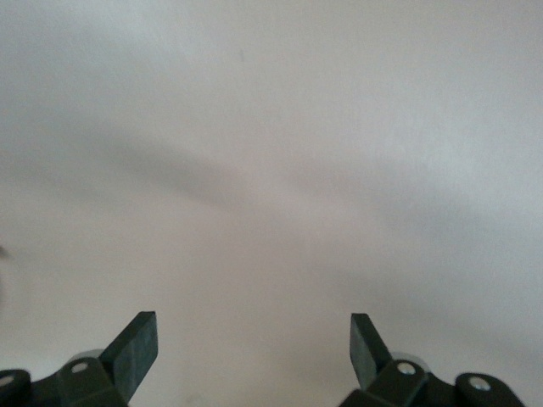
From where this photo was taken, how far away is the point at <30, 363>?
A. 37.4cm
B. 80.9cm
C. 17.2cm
A. 37.4cm
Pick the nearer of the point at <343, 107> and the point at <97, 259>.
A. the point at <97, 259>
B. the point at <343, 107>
B. the point at <343, 107>
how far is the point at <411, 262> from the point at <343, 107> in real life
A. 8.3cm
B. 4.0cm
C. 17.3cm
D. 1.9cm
C. 17.3cm
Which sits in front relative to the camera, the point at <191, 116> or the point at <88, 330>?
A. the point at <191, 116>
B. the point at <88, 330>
A. the point at <191, 116>
